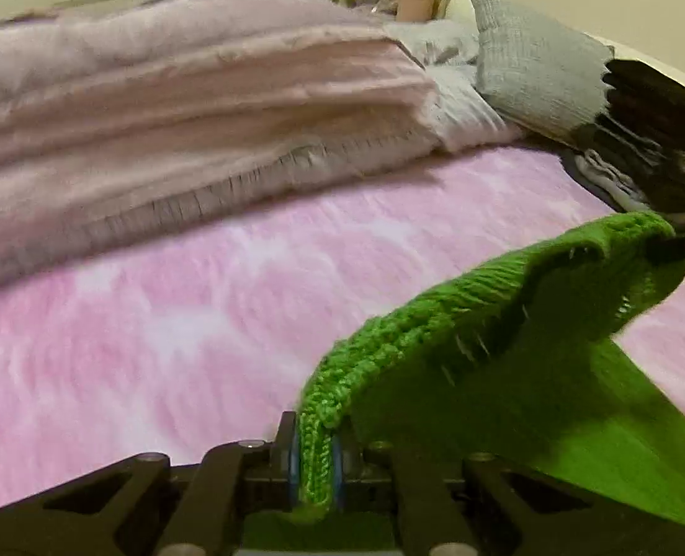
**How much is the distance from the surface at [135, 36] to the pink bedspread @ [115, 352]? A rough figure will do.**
~33 cm

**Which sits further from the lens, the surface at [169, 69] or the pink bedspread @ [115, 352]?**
The surface at [169, 69] sits farther back.

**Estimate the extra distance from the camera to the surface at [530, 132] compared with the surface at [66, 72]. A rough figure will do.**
55 cm.

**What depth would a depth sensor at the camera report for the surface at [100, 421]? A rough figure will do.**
Its depth is about 32 cm.

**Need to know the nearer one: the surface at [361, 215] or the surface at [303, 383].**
The surface at [303, 383], I think.

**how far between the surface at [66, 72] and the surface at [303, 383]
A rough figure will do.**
That's roughly 38 cm.

